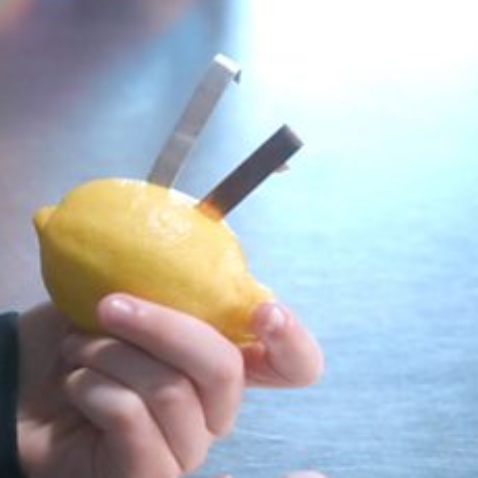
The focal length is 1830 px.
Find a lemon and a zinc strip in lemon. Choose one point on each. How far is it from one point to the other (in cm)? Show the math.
Lemon: pixel (144, 256), depth ≈ 67.5 cm
Zinc strip in lemon: pixel (194, 119), depth ≈ 69.9 cm
Difference across the image ≈ 5.6 cm
Depth difference = 69.9 − 67.5 = 2.4 cm
Total distance = √(difference across the image² + depth difference²) = √(5.6² + 2.4²) = 6.1 cm
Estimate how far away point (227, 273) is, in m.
0.680
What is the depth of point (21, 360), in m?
0.791
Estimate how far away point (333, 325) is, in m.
1.032
